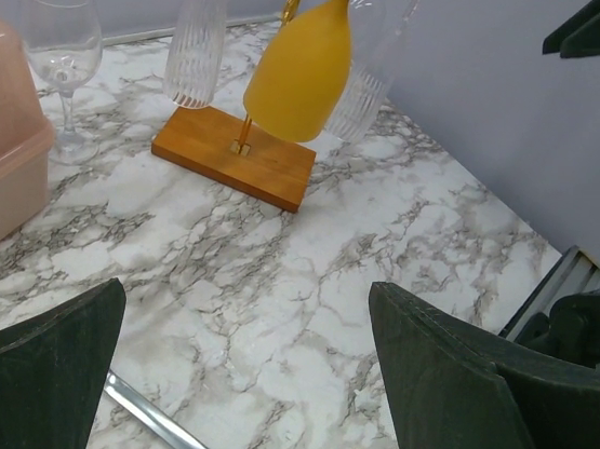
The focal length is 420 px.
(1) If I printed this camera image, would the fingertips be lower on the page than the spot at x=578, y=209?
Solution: Yes
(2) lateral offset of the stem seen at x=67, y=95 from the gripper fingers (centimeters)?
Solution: Left by 21.9cm
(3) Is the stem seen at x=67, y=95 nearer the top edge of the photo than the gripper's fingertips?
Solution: Yes
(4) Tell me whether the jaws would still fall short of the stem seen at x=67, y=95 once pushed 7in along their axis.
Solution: Yes
